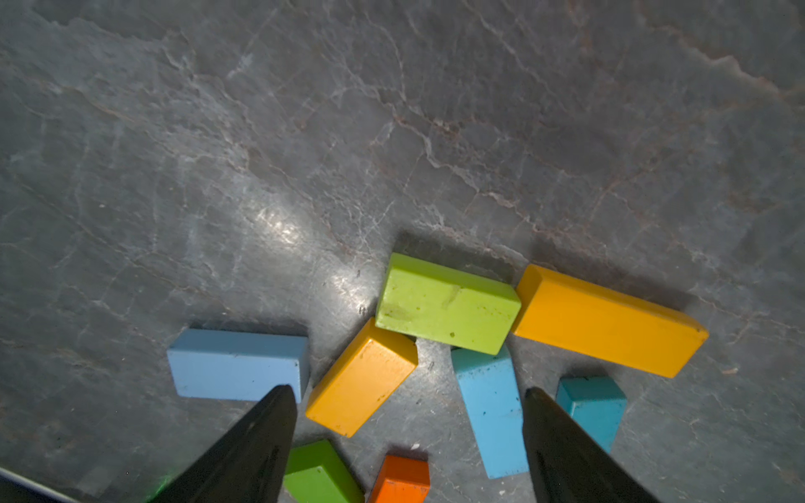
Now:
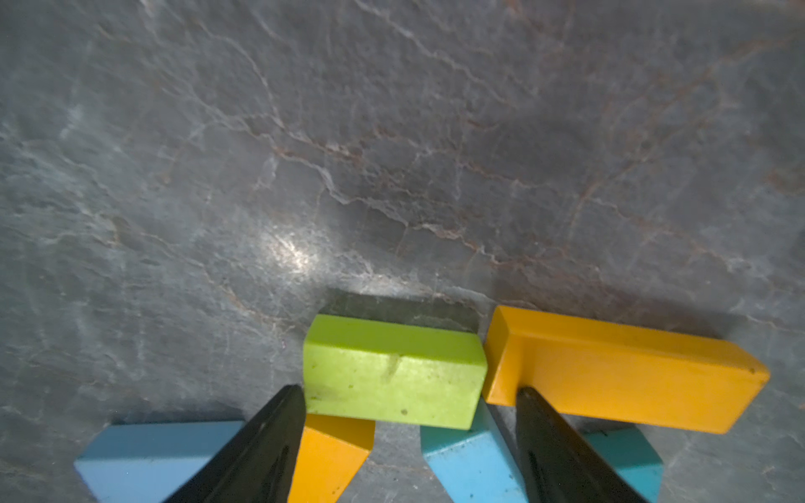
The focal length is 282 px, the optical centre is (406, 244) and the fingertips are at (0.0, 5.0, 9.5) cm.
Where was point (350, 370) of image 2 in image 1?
[421, 295]
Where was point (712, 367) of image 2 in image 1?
[672, 325]
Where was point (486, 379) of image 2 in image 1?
[518, 315]
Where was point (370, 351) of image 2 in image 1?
[440, 281]
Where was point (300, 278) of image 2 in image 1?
[386, 221]
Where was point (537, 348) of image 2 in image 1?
[558, 296]
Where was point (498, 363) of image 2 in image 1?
[528, 303]
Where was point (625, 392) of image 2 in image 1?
[612, 337]
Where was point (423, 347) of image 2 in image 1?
[477, 284]
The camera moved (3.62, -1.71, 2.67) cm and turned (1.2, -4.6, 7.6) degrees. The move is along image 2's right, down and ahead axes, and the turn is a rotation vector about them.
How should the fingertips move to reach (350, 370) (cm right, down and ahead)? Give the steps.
In image 1: (421, 295)
Lens distortion: small
With the camera's turn undone = (421, 295) rotated by (-1.2, 4.6, -7.6) degrees = (451, 298)
Shift in x = 451 - 350 = 101 px
Pixels from centre = 451 - 406 = 45 px
Depth = (focal length * move right - pixels from centre * move ahead) / shift = (282 * 3.62 - 45 * 2.67) / 101 = (1020.84 - 120.15) / 101 = 900.69 / 101 = 8.9 cm
Right of the camera ≈ -1.8 cm
Down from the camera ≈ 3.7 cm
From the fingertips = (right, down, depth) - fingertips = (-1.8, 3.7, 8.9) - (0.0, 5.0, 9.5) = (-1.8, -1.3, -0.6) cm
If I closed now, would that point be between the fingertips? maybe
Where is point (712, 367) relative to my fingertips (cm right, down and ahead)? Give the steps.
In image 1: (672, 325)
Lens distortion: small
With the camera's turn undone = (672, 325) rotated by (-1.2, 4.6, -7.6) degrees = (730, 298)
Shift in y = 298 - 367 = -69 px
Pixels from centre = 298 - 244 = 54 px
Depth = (focal length * move down - pixels from centre * move ahead) / shift = (282 * (-1.71) - 54 * 2.67) / (-69) = (-482.22 - 144.18) / (-69) = -626.4 / (-69) = 9.1 cm
Right of the camera ≈ 9.9 cm
Down from the camera ≈ 3.8 cm
From the fingertips = (right, down, depth) - fingertips = (9.9, 3.8, 9.1) - (0.0, 5.0, 9.5) = (9.9, -1.2, -0.4) cm
If I closed now, would that point be between the fingertips? no
